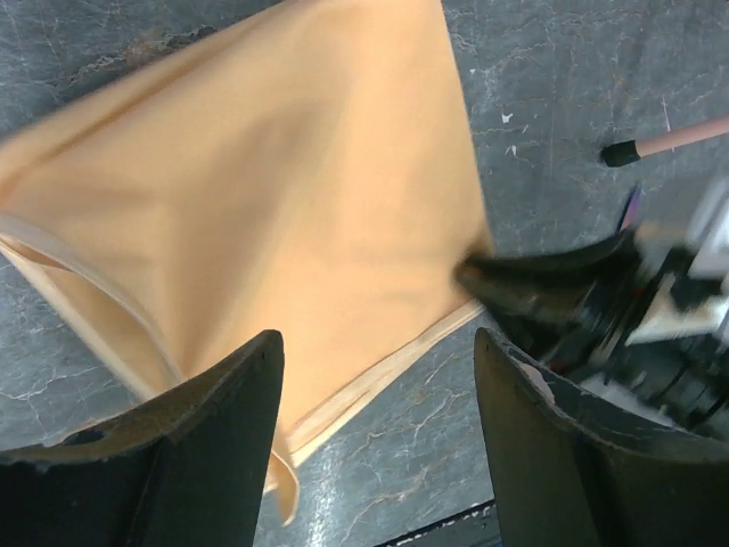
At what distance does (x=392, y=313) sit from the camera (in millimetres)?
333

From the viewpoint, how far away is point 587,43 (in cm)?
36.2

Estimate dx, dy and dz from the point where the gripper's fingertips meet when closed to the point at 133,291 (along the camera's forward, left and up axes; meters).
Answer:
(0.080, 0.109, 0.011)

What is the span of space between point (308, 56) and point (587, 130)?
257 mm

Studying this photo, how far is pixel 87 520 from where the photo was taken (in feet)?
0.18

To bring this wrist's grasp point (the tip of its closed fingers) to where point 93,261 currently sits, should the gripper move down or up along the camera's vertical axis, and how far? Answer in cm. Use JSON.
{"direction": "up", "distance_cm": 2.4}

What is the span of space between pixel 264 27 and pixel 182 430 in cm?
20.8

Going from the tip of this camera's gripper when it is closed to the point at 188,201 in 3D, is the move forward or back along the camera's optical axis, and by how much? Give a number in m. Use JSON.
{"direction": "forward", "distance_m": 0.086}

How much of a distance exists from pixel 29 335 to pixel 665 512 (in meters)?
0.25

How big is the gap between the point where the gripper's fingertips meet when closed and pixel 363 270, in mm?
162

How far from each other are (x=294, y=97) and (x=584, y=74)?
247 mm

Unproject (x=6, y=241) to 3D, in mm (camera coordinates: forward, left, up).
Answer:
(201, 144, 13)

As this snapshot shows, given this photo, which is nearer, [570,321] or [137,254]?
[137,254]

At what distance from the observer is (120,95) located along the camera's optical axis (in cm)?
21.1

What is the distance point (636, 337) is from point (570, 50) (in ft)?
0.73

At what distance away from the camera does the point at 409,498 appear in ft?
1.35

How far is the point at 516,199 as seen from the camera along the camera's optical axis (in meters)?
0.37

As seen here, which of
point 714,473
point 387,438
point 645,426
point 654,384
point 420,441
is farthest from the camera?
point 420,441

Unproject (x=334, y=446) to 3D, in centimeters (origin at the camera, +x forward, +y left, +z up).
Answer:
(34.3, 2.1, -12.0)

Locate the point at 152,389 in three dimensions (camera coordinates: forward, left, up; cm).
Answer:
(25.0, 10.7, -5.8)

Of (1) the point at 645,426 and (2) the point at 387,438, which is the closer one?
(1) the point at 645,426

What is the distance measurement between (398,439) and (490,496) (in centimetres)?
17.3

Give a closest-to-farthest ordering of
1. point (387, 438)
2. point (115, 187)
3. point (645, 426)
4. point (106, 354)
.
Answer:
1. point (645, 426)
2. point (115, 187)
3. point (106, 354)
4. point (387, 438)

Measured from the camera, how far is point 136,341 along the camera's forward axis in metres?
0.24

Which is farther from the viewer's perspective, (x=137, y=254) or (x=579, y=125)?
(x=579, y=125)

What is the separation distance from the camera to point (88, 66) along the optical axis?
202 mm

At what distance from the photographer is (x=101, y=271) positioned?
0.22 metres
